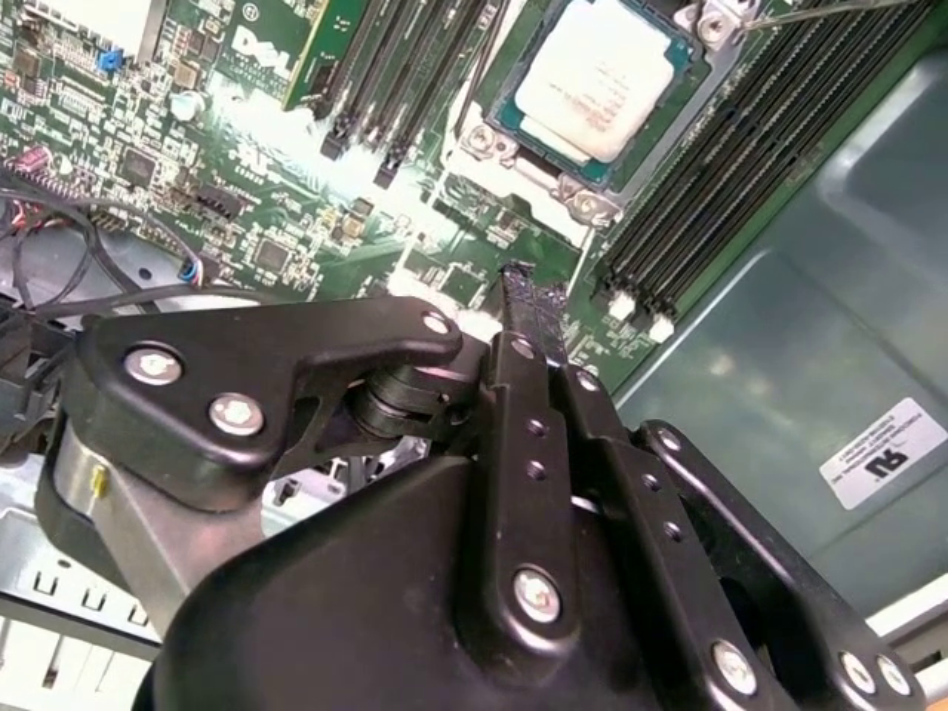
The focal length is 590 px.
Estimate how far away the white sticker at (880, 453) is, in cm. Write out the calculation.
Actual size ≈ 2.9 cm
Opposite edges: (834, 489), (929, 416)
Size in pixels = √((929 - 834)² + (489 - 416)²) = 120 px
Distance = focal length × actual size / size in pixels = 590 × 2.9 / 120 = 14.3 cm
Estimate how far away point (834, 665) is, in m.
0.078
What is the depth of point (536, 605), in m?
0.062
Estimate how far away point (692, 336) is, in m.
0.246
